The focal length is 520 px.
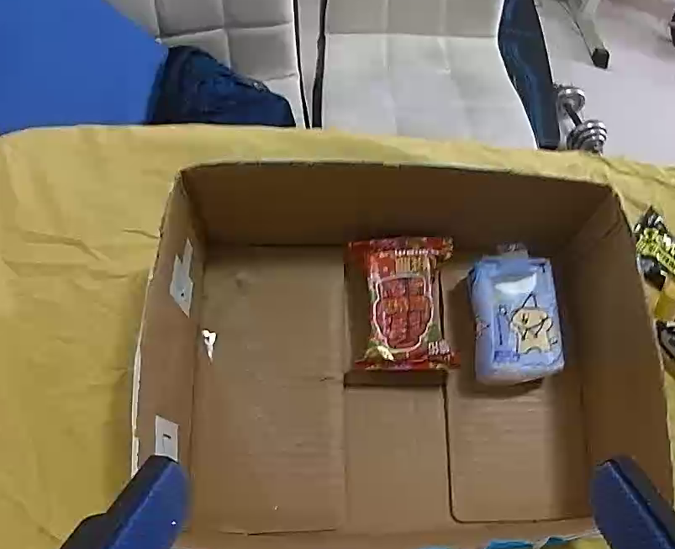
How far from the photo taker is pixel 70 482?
41.6cm

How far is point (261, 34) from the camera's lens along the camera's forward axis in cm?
102.9

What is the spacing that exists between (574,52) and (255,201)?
6.644 ft

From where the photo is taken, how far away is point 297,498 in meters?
0.399

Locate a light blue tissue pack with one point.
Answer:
(514,320)

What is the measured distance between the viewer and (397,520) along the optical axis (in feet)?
1.287

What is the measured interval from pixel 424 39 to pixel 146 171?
2.978 feet

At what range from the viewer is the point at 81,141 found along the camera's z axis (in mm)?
595

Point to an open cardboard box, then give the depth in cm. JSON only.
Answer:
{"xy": [636, 345], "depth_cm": 35.7}

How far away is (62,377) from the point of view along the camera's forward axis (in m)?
0.460

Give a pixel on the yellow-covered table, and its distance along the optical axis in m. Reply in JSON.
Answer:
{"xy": [6, 329], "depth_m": 0.475}

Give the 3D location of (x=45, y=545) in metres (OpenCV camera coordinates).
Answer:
(-0.288, 0.249, 0.386)

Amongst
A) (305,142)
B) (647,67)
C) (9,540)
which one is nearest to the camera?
(9,540)

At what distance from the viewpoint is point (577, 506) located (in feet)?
1.289

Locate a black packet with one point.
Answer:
[674, 261]

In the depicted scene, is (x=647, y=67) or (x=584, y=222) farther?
(x=647, y=67)

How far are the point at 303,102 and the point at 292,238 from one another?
717 mm

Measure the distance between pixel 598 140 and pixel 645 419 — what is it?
1.416m

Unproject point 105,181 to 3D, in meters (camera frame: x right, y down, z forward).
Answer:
(-0.280, -0.114, 0.570)

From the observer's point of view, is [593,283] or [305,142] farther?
[305,142]

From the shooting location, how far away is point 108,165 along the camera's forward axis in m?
0.580

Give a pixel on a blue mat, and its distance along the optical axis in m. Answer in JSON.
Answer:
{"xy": [31, 34], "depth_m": 0.596}

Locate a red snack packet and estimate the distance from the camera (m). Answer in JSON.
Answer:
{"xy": [403, 305], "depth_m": 0.435}
